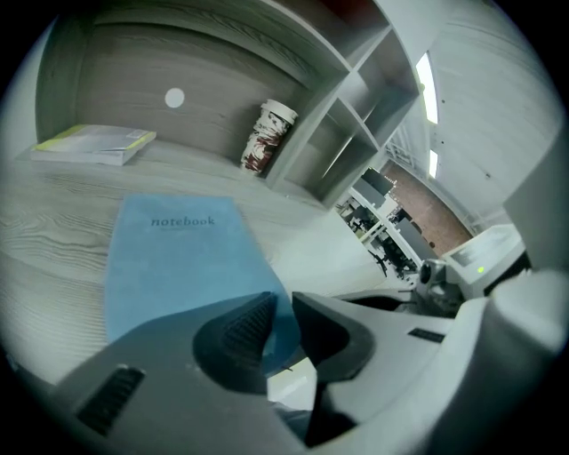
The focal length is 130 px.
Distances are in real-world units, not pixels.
Q: How far is pixel column 300, row 227 to pixel column 333, row 278? Roughly is fine.
A: 12 cm.
Q: Of the two, pixel column 250, row 195 and pixel column 216, row 196, which is closest to the camera?
A: Pixel column 216, row 196.
Q: what depth is pixel column 333, row 278 at
Roughly is fine.
A: 22 cm.
Q: Pick the farther one: pixel column 295, row 163 or pixel column 300, row 227.
A: Pixel column 295, row 163.
